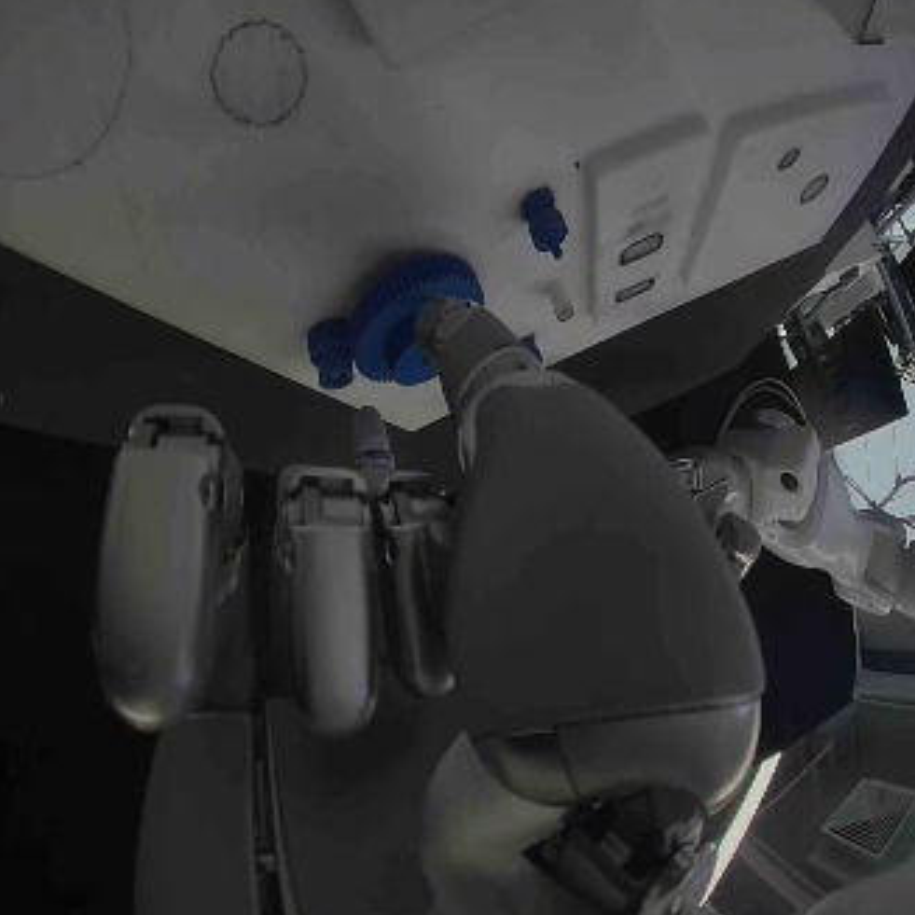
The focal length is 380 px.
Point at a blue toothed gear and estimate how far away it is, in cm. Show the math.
Pixel: (384, 348)
Edges: (370, 379), (452, 256)
Size in the image = sqrt((452 - 370)**2 + (379 - 256)**2) = 148 px
Physical size ~ 5.6 cm
Depth = focal length * physical size / size in the image = 380 * 5.6 / 148 = 14.4 cm
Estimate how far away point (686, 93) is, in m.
0.097
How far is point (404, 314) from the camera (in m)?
0.143
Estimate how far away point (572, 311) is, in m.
0.183
